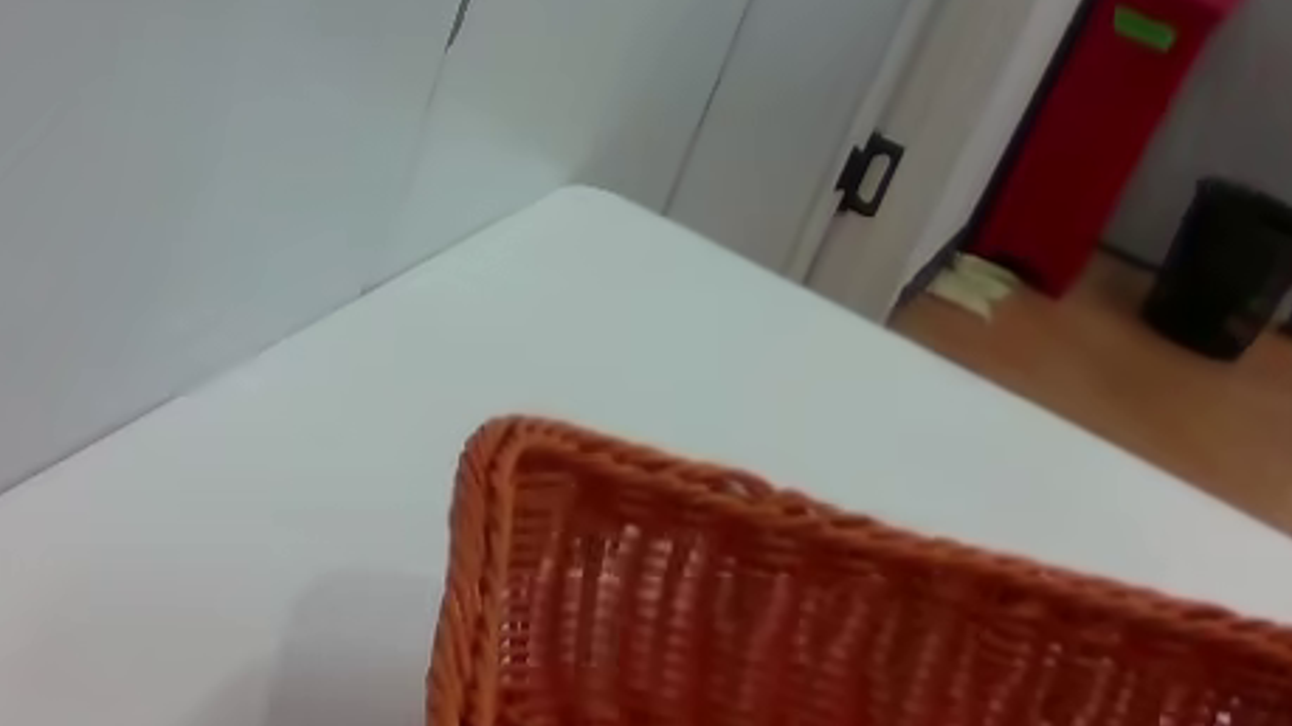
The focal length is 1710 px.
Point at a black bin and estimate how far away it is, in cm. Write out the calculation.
Pixel: (1237, 263)
Opposite edges: (1198, 353), (1269, 197)
Apparent span = √((1269 - 1198)² + (353 - 197)²) = 171 px
Real span ≈ 33.1 cm
Depth = focal length · real span / apparent span = 1710 · 33.1 / 171 = 331.0 cm
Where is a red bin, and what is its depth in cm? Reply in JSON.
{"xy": [1116, 105], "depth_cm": 325.4}
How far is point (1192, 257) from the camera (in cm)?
337.1
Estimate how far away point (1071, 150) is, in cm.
331.1
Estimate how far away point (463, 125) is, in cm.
73.0
